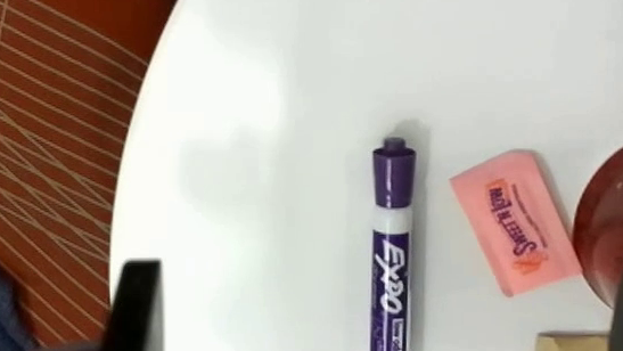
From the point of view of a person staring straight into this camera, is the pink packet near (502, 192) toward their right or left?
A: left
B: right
A: left

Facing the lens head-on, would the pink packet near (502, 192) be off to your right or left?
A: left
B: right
A: left

